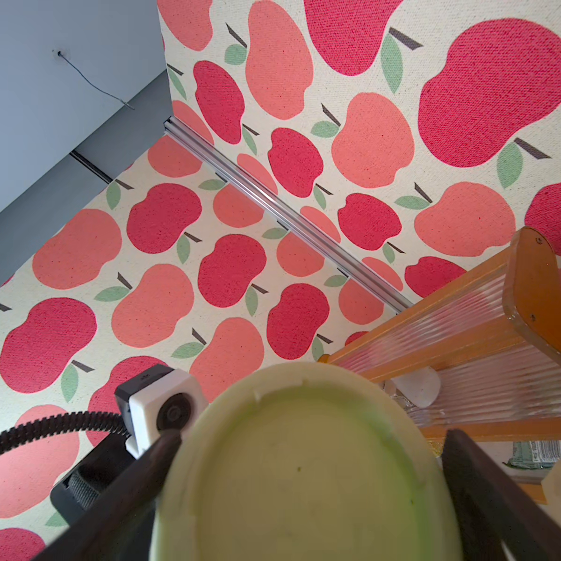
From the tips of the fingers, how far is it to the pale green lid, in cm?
0.8 centimetres
